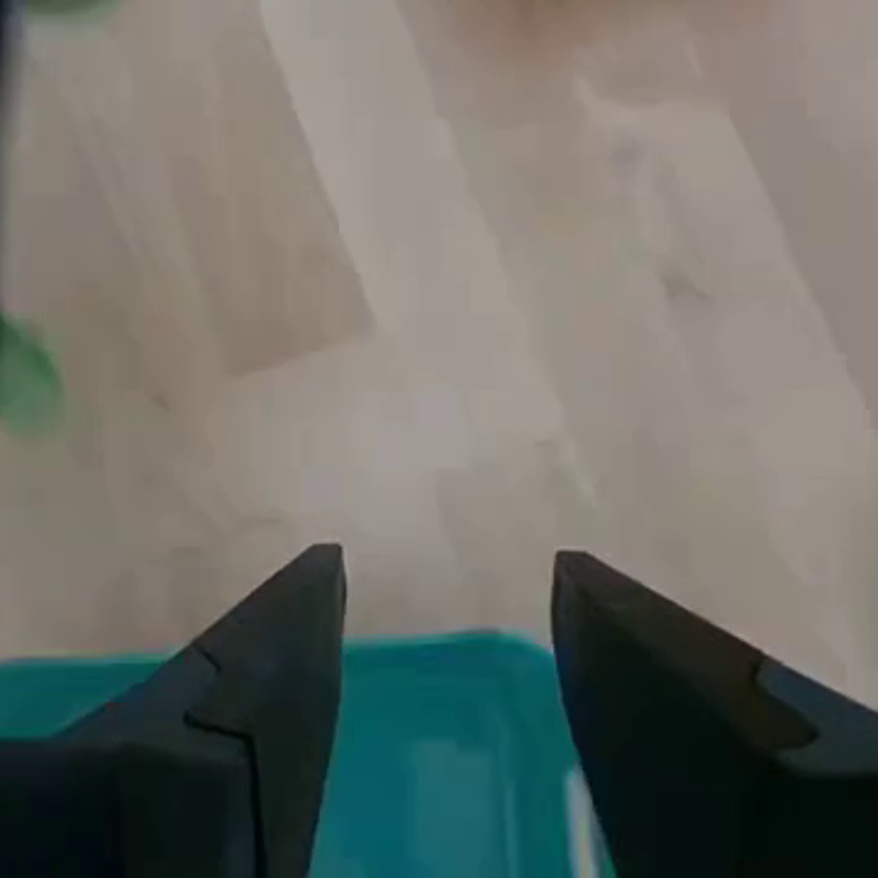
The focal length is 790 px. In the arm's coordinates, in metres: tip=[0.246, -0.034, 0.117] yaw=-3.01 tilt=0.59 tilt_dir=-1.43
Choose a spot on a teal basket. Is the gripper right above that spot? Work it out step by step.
Teal basket: pixel (457, 801)
Going straight down, the gripper lands at: (420, 600)
Offset right in the picture ≈ 0.010 m
Offset up in the picture ≈ -0.055 m
Picture right, in the arm's axes = (cos(yaw), sin(yaw)) = (cos(-3.01), sin(-3.01)) = (-0.991, -0.131)
Picture up, in the arm's axes = (-sin(yaw), cos(yaw)) = (0.131, -0.991)
Move = offset right × picture right + offset up × picture up = 0.010 × (-0.991, -0.131) + (-0.055) × (0.131, -0.991) = (-0.017, 0.053) m
Goal = tip + move = (0.246, -0.034) + (-0.017, 0.053) = (0.229, 0.019) m
Distance to move = √((-0.017)² + 0.053²) = 0.056 m
Lined up (within 0.02 m)? 0.056 ≥ 0.02, so no
